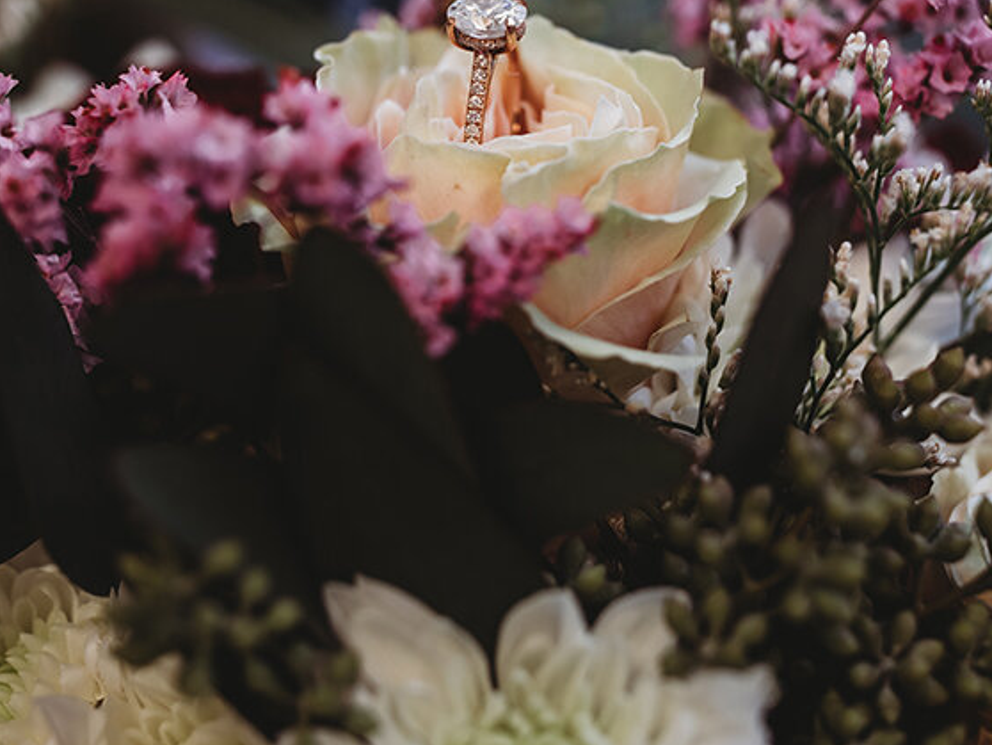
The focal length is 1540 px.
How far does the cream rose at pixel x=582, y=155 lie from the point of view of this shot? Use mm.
Maybe 185 mm.
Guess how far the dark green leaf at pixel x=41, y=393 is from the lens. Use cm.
Roughly 18.0 cm.
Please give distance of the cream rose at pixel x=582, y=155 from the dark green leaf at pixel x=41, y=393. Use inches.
Looks like 2.7 in.
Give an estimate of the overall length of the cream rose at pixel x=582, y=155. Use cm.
close to 5.6 cm
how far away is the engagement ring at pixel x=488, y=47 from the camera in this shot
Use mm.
Approximately 196 mm.
